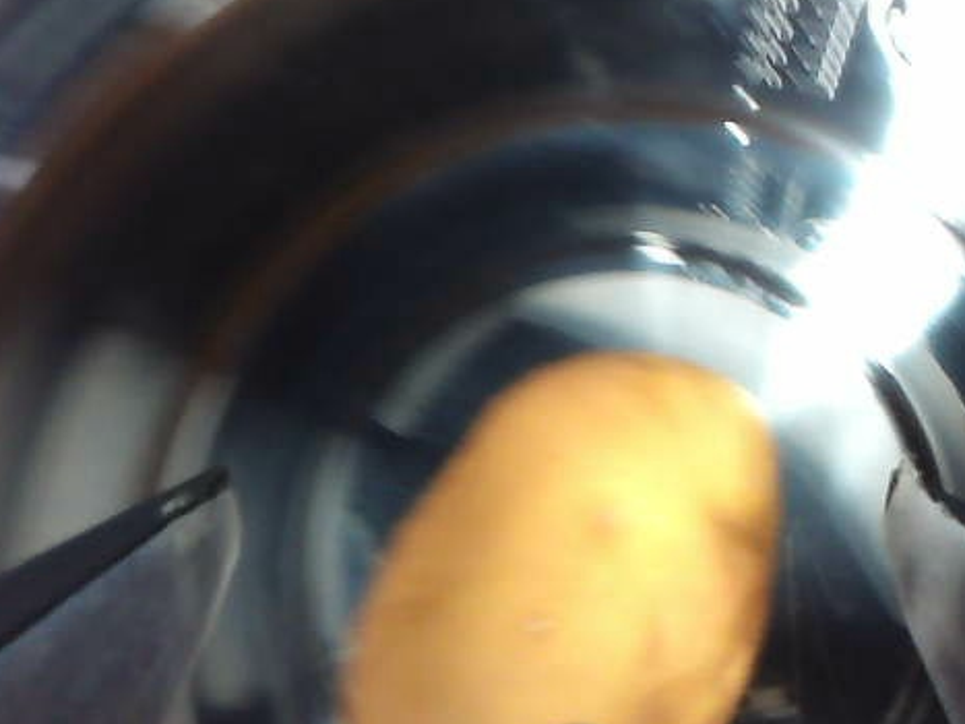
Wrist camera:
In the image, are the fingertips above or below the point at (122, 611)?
above
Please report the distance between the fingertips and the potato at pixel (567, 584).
1.3 cm
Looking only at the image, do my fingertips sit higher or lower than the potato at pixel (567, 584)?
higher
